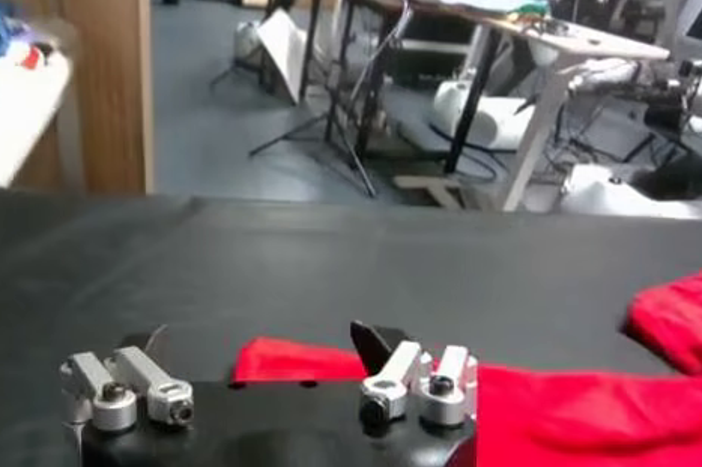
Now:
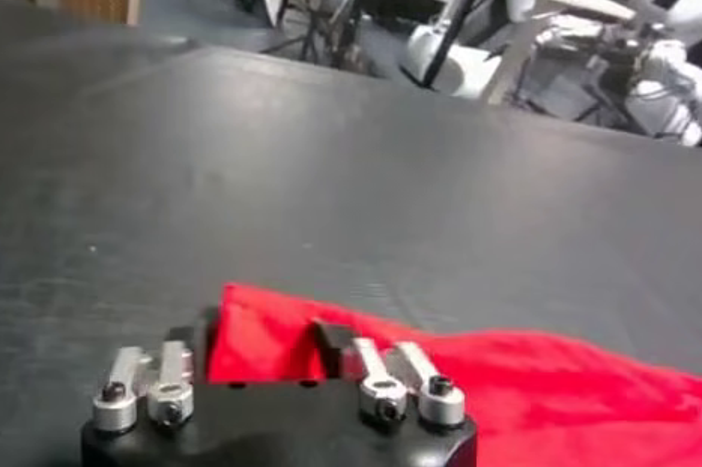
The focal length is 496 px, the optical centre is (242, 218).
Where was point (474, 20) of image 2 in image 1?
[499, 68]
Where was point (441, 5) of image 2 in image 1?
[462, 57]
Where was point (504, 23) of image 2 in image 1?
[530, 69]
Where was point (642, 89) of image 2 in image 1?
[696, 126]
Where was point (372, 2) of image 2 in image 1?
[391, 66]
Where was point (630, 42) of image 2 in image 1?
[672, 82]
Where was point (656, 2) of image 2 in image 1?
[691, 34]
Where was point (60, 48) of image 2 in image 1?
[59, 242]
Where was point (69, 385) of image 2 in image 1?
out of view
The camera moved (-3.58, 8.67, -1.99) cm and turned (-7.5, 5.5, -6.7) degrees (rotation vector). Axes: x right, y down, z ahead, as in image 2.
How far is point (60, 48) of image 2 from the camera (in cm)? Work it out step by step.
Same point in image 1: (59, 242)
Lens distortion: small
With the camera's turn undone = (59, 242) rotated by (7.5, -5.5, 6.7) degrees = (4, 151)
Parallax in y = 151 - 48 = 103 px
Pixels from centre = 151 - 218 = -67 px
Depth = (focal length * move down - pixels from centre * move ahead) / parallax = (496 * 8.67 - (-67) * (-1.99)) / 103 = (4300.32 - 133.33) / 103 = 4166.99 / 103 = 40.5 cm
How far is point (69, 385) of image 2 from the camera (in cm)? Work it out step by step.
Same point in image 1: out of view, so can't triangulate
Depth by eye: about 19.3 cm
